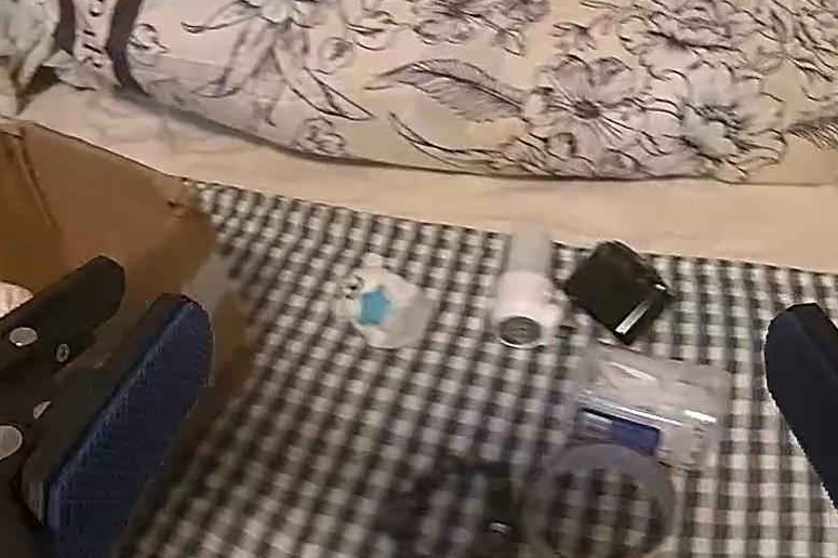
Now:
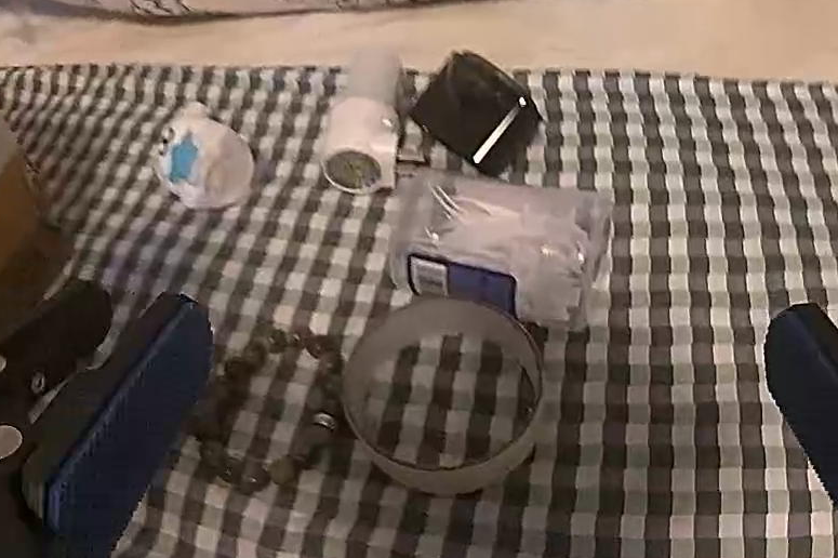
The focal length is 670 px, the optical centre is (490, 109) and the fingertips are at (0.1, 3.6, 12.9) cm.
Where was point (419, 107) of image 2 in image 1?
[571, 281]
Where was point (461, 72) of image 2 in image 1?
[610, 258]
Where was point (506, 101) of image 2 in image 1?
[647, 286]
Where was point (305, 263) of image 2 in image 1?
[477, 403]
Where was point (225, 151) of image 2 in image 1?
[412, 305]
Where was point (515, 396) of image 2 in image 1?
[646, 515]
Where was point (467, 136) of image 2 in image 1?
[613, 311]
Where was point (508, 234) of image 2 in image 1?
[651, 395]
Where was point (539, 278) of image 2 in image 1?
[675, 431]
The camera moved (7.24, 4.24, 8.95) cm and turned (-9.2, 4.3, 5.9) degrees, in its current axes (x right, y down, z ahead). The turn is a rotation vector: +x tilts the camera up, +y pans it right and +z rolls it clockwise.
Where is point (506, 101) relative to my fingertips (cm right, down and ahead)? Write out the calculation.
Match in image 1: (647, 286)
Lens distortion: too large to triangulate
Estimated depth ~ 35.4 cm
Right of the camera = (x - centre x) * depth / focal length = (506 - 490) * 35.4 / 670 = 0.8 cm
Down from the camera = (y - centre y) * depth / focal length = (101 - 109) * 35.4 / 670 = -0.4 cm
Offset = (right, down, depth) - fingertips = (0.8, -0.4, 35.4) - (0.1, 3.6, 12.9) = (0.7, -4.0, 22.5) cm
Between the fingers? no
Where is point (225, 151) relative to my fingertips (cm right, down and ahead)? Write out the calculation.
Match in image 1: (412, 305)
Lens distortion: too large to triangulate
Estimated depth ~ 35.1 cm
Right of the camera ~ -14.7 cm
Down from the camera ~ 2.3 cm
Offset = (right, down, depth) - fingertips = (-14.7, 2.3, 35.1) - (0.1, 3.6, 12.9) = (-14.8, -1.3, 22.2) cm
Between the fingers? no
